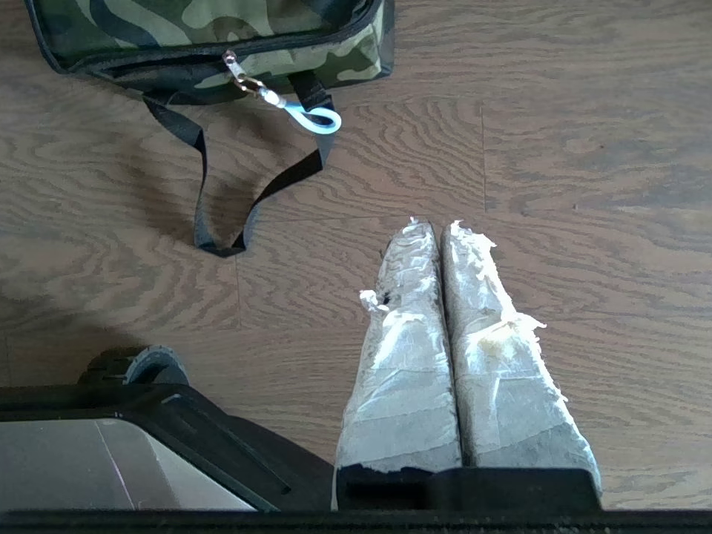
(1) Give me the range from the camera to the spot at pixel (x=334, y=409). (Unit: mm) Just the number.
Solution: 593
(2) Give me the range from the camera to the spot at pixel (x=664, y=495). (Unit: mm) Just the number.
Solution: 537
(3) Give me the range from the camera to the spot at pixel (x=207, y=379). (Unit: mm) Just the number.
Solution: 616
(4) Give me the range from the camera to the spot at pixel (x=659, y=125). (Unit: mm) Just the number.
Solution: 509
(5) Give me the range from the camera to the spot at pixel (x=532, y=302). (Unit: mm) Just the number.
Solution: 545
